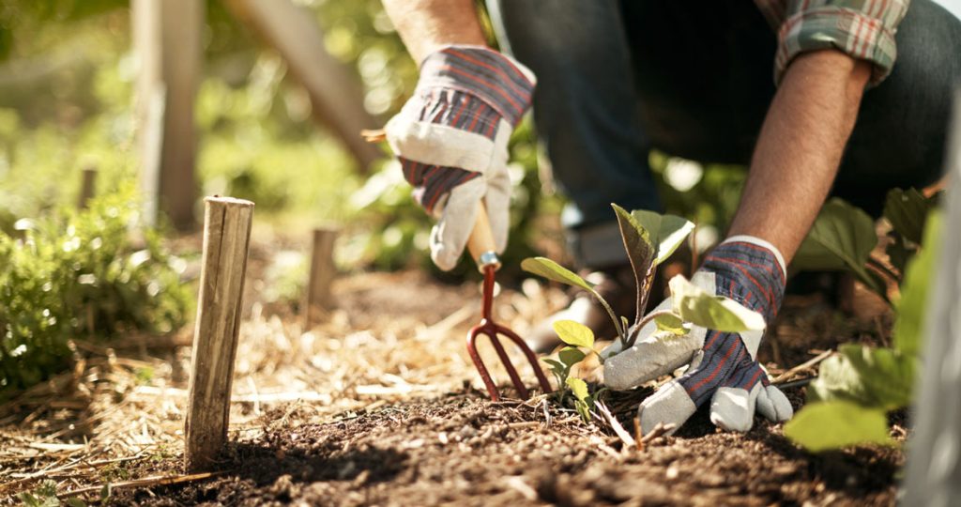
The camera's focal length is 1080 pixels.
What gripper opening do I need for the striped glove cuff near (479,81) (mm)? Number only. 104
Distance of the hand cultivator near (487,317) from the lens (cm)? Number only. 96.6
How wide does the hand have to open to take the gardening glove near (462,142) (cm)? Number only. 11.1
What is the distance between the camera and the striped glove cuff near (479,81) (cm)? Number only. 98.2
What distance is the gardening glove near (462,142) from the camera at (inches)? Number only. 37.9
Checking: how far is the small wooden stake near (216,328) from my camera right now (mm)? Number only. 823
